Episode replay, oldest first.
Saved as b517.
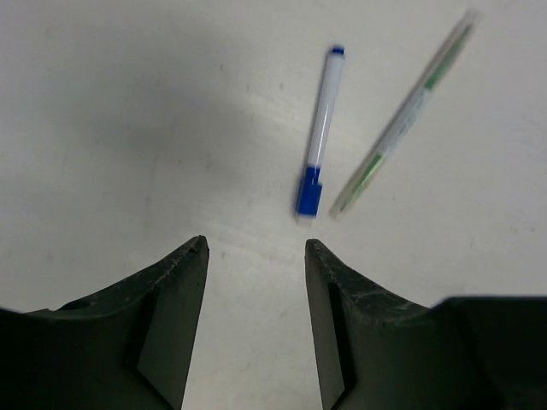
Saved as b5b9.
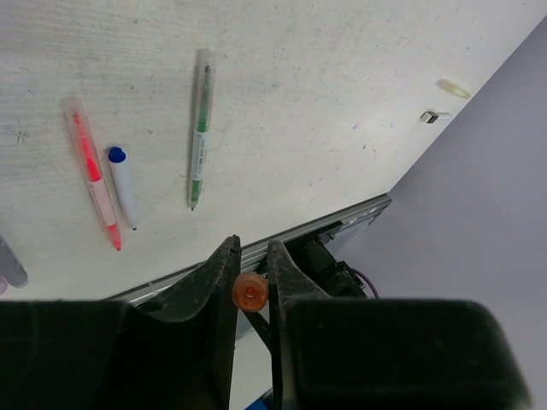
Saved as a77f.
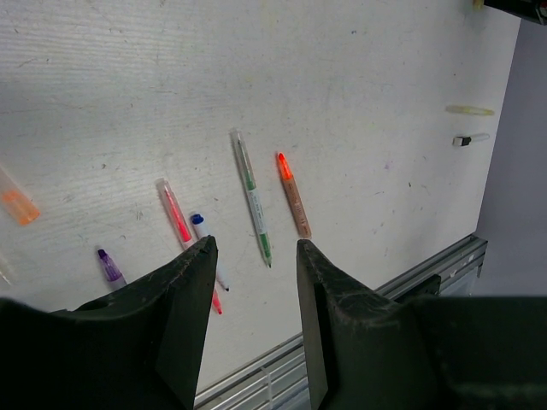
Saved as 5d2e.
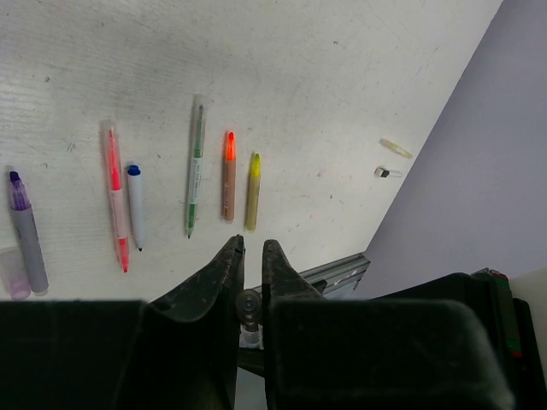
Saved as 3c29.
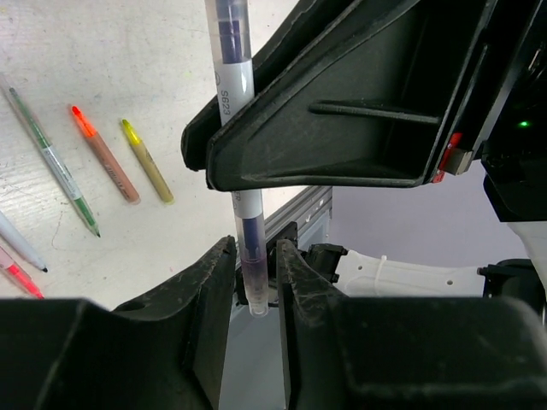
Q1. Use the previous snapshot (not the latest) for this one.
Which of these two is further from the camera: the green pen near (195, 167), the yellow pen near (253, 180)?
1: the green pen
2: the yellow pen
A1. 2

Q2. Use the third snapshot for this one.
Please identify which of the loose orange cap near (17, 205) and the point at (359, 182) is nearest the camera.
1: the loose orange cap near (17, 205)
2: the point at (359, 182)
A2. 1

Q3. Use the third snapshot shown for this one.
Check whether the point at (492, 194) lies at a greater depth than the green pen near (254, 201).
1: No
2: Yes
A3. 2

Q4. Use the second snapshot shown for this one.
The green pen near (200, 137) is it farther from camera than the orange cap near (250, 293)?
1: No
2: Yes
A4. 2

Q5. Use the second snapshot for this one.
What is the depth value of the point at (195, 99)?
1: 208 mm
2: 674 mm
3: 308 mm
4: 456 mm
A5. 1

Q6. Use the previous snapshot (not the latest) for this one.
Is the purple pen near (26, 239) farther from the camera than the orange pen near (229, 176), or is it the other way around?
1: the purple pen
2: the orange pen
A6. 2

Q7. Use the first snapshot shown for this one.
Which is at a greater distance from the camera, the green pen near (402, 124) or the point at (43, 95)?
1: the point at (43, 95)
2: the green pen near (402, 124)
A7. 2

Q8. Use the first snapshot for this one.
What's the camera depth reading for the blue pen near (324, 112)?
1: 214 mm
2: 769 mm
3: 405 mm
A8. 1

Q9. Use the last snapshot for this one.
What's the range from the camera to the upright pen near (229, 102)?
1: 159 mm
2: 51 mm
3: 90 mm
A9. 3

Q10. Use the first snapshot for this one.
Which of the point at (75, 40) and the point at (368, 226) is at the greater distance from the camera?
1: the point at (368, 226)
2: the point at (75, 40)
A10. 1

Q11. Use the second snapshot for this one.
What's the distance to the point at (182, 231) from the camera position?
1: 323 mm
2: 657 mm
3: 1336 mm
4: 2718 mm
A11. 1

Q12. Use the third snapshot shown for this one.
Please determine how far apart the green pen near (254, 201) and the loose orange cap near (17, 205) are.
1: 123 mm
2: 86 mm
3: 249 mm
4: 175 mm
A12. 4

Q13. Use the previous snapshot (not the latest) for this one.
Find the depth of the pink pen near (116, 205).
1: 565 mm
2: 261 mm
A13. 2

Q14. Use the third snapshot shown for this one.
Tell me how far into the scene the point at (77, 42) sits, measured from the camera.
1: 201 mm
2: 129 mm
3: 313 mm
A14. 1

